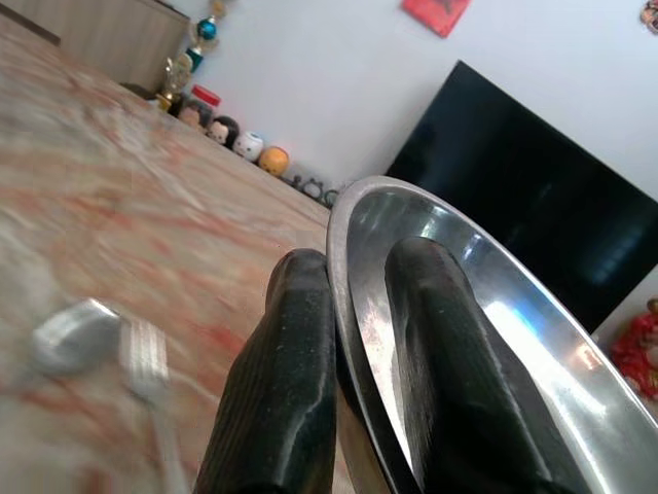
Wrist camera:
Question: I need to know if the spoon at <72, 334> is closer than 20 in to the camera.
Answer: yes

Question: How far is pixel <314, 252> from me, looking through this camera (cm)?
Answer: Somewhere near 9.5 cm.

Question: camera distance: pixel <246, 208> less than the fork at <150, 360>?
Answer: no

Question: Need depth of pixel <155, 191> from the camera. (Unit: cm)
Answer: Somewhere near 53.8 cm.

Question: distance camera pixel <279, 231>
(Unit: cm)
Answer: 67.0 cm, roughly.

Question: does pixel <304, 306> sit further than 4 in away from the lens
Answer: no

